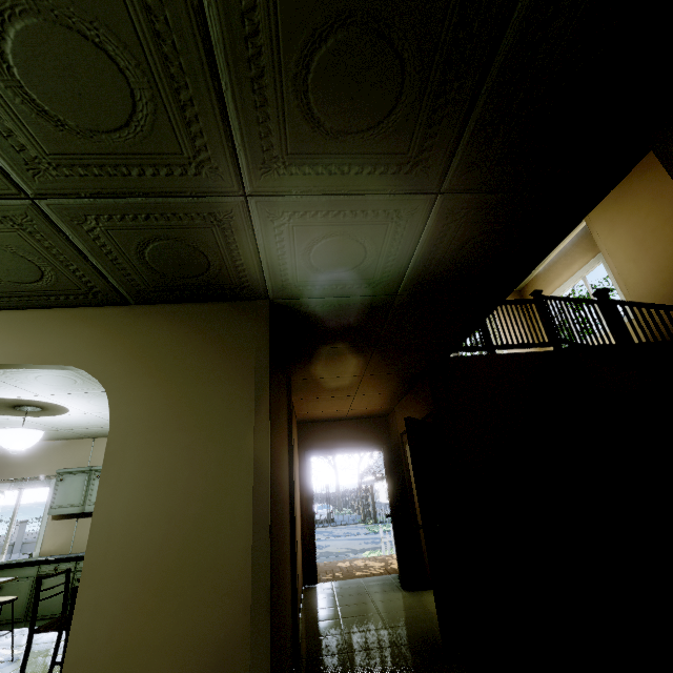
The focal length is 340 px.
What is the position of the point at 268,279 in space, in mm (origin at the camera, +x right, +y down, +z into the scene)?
(-473, -400, 2346)

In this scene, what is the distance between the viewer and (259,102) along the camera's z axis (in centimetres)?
130

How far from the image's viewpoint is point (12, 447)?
13.9 ft

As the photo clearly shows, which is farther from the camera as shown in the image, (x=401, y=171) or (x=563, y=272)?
(x=563, y=272)

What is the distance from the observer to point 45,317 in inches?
95.3

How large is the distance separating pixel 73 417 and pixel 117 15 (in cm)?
579

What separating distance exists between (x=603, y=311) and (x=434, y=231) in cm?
352

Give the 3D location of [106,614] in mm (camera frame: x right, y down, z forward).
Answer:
(-1189, 1439, 1741)

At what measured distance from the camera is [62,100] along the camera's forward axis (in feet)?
4.05

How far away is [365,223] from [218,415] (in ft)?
5.00

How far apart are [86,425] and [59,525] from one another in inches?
80.3

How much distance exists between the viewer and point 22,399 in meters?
4.18

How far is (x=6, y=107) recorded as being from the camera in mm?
1241

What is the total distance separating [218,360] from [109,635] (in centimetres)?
154

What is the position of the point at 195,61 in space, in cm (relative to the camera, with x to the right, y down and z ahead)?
(-49, -95, 116)

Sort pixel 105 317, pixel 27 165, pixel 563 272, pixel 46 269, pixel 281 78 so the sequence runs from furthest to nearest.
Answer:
pixel 563 272
pixel 105 317
pixel 46 269
pixel 27 165
pixel 281 78

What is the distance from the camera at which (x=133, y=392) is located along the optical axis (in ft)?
7.32

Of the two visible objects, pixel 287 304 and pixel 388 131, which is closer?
pixel 388 131

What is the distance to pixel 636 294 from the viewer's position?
5227 mm

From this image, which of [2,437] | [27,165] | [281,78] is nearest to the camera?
[281,78]

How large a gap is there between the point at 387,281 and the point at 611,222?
5409 mm

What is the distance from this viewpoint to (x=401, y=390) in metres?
5.37
